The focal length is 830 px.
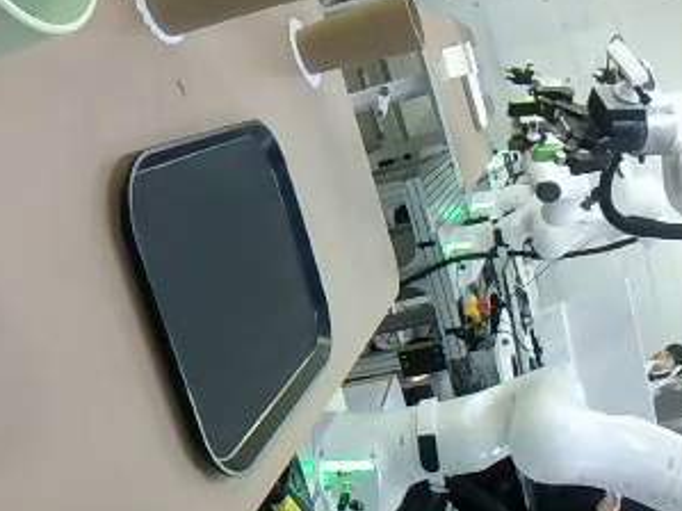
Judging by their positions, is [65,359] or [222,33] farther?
[222,33]

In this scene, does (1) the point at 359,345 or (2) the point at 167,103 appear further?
(1) the point at 359,345

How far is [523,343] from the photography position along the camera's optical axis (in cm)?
301.8

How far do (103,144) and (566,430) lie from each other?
2.425 feet

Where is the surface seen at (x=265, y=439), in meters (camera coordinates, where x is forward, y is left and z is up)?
(0.689, 0.062, -0.156)

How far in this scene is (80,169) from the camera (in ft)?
1.746

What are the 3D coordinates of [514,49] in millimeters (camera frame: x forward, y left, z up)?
(5544, -1217, 1422)

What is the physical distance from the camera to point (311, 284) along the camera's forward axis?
2.902 feet

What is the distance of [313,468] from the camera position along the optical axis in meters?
1.141

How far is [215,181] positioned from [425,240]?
203.3 cm

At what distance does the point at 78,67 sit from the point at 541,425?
766mm

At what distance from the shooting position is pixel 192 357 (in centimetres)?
61.3

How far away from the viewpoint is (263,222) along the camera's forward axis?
79.9cm

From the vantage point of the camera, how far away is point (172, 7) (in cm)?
67.0

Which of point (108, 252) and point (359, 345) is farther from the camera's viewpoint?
point (359, 345)

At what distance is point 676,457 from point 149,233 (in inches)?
31.19

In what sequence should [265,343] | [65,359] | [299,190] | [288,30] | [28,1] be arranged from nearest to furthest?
[28,1] < [65,359] < [265,343] < [299,190] < [288,30]

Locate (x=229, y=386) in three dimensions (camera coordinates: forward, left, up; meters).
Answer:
(0.664, 0.090, -0.107)

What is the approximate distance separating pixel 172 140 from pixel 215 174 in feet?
0.227

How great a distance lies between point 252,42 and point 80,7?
0.637 m

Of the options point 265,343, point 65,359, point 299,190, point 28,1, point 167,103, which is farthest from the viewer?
point 299,190

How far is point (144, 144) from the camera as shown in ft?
2.035

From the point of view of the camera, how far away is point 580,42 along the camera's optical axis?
17.631 ft
